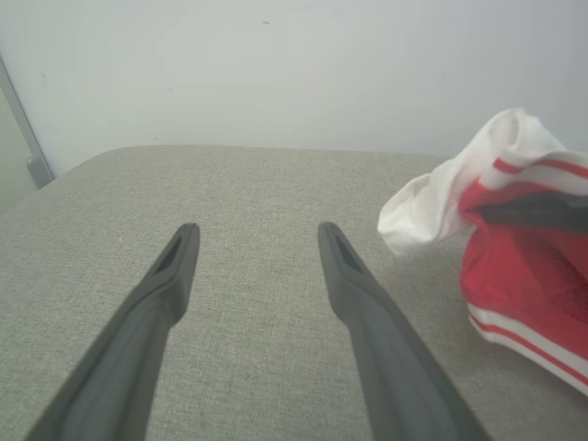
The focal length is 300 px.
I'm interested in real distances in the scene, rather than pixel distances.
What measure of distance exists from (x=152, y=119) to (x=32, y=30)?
0.982ft

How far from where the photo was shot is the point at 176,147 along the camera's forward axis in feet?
1.54

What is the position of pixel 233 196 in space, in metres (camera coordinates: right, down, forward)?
(-0.068, -0.027, 0.326)

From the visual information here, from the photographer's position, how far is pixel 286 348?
19.1cm

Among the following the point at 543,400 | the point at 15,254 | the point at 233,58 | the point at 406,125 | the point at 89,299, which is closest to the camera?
the point at 543,400

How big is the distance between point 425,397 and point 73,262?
0.943 ft

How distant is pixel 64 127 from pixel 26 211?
48.9 cm

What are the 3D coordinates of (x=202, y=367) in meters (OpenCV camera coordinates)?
(-0.057, 0.091, 0.181)

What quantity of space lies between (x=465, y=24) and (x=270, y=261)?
0.54 meters

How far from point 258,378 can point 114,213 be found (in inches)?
9.18

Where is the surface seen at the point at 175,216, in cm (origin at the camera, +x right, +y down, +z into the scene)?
(-12.2, -0.4, 29.5)

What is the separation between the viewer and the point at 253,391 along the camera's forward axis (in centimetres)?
17.3

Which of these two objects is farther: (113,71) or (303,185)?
(113,71)

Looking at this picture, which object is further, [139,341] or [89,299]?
[89,299]

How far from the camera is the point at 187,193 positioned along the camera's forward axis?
33.2 cm

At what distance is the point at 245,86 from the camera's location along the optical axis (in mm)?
587

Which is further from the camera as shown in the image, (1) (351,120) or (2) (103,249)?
(1) (351,120)

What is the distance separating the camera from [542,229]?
0.488ft

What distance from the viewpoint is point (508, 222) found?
0.15m

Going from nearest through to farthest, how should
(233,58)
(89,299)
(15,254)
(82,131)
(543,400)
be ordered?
(543,400) < (89,299) < (15,254) < (233,58) < (82,131)

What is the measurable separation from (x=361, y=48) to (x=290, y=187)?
13.95 inches

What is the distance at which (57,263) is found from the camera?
0.799 feet

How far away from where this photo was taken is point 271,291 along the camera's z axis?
0.734 feet
